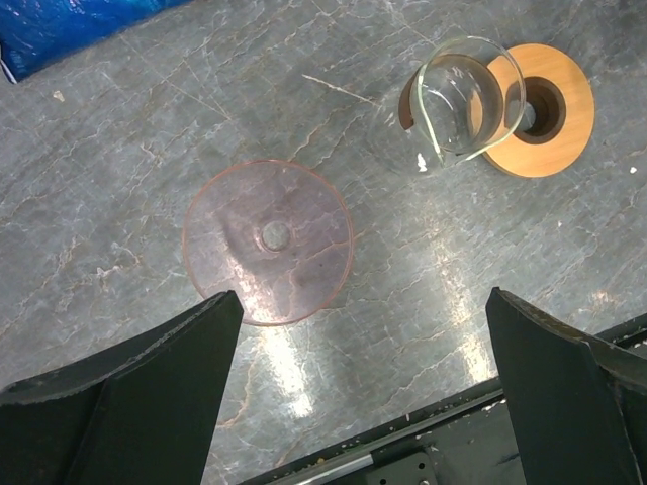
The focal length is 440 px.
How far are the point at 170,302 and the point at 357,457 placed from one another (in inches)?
9.00

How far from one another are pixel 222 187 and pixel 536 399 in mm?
335

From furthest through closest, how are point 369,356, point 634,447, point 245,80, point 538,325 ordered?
point 369,356 → point 245,80 → point 538,325 → point 634,447

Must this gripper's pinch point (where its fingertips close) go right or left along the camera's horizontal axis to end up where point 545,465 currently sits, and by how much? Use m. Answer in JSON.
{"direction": "right", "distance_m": 0.038}

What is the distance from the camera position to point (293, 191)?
1.307 ft

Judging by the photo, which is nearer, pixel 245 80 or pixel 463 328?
pixel 245 80

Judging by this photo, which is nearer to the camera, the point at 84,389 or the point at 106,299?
the point at 84,389

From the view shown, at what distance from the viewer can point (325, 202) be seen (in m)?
0.40

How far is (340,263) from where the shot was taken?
406 millimetres

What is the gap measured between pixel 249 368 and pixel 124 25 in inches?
12.05

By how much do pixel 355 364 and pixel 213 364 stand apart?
0.31 metres

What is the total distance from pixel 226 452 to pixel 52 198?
0.27 meters

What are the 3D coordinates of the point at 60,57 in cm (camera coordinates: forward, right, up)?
(36.8, -20.8, 14.8)

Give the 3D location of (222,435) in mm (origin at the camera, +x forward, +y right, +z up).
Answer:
(412, -91, -179)

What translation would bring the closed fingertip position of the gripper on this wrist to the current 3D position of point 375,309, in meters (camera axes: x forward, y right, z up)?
(0.263, 0.036, -0.045)

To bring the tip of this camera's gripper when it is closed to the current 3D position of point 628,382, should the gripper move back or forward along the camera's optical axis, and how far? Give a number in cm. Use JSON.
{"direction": "back", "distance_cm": 8.0}

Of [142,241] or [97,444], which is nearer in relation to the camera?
[97,444]

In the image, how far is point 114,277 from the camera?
1.297 ft

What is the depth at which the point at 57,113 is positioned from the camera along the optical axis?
1.255 feet

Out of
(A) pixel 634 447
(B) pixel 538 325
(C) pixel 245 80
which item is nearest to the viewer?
(A) pixel 634 447

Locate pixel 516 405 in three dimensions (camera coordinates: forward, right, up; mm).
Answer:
(117, 54, -46)

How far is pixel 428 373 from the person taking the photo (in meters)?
0.42

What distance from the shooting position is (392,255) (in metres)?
0.41

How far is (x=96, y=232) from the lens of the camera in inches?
15.42

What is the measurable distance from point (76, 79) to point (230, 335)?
33.9cm

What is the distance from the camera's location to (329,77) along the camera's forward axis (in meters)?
0.39

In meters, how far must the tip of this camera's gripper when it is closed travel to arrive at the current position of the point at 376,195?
0.27
